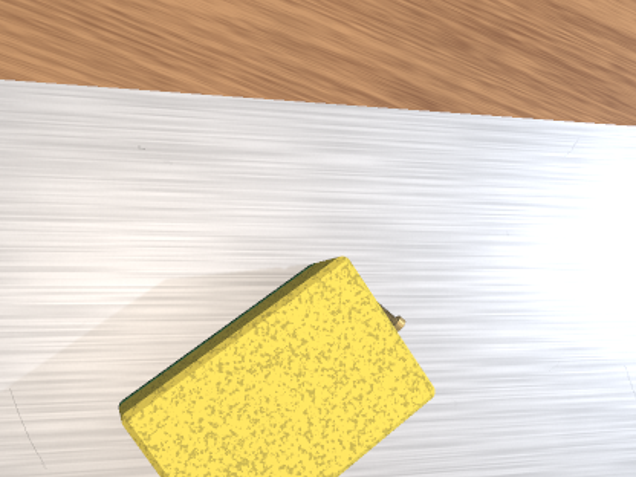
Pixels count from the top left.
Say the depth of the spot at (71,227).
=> 219mm
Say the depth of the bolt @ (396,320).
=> 248mm
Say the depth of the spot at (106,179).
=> 225mm
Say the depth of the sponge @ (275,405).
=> 201mm
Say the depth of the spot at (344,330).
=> 211mm
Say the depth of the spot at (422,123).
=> 266mm
